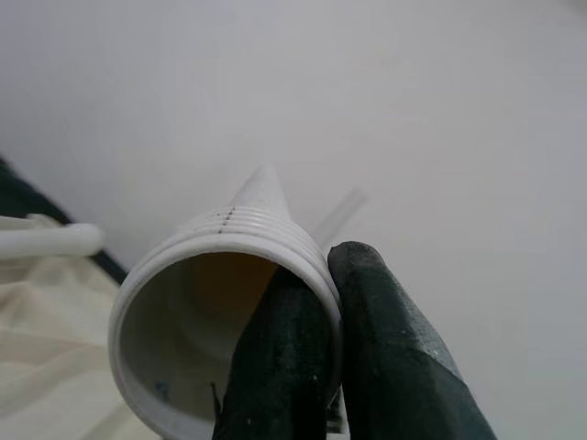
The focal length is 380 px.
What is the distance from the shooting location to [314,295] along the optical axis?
0.230 ft

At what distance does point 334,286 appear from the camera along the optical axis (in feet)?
0.244

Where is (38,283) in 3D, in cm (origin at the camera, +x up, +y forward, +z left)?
(-7.9, 46.3, 31.8)

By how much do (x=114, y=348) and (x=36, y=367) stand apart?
1.216 feet

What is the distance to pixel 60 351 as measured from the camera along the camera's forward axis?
40.2 centimetres

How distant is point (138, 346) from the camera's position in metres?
0.081

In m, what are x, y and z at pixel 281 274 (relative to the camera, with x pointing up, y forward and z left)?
(-0.011, 0.073, 0.003)

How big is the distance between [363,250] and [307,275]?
0.021m

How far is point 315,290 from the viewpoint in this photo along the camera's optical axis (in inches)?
2.75

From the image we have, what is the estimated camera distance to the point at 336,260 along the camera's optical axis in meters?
0.085

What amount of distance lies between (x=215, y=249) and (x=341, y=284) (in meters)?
0.027

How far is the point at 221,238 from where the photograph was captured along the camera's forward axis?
69 millimetres

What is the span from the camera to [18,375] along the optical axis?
33.1 cm

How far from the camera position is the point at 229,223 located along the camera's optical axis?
2.95 inches

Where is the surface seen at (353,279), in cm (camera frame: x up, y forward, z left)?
(-1.2, 7.5, -1.2)
